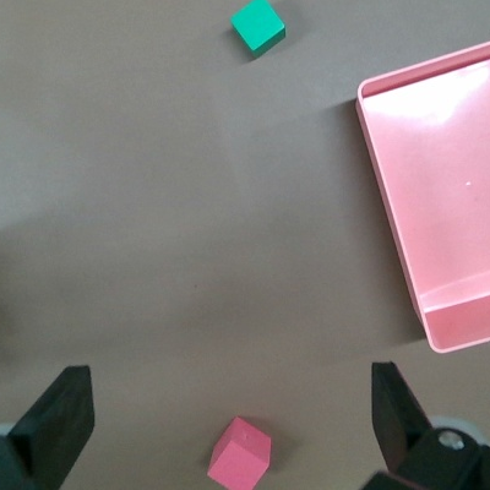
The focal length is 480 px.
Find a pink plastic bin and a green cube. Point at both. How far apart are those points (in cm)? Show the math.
Pink plastic bin: pixel (485, 135), depth: about 60.4 cm
Green cube: pixel (256, 23), depth: about 57.0 cm
Gap in the image plane: about 32.0 cm
Depth gap = 60.4 - 57.0 = 3.4 cm
Distance = sqrt(gap in the image plane^2 + depth gap^2) = sqrt(32.0^2 + 3.4^2) = 32.2 cm
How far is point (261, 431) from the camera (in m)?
0.664
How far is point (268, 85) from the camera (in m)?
0.620
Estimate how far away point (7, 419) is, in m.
0.691
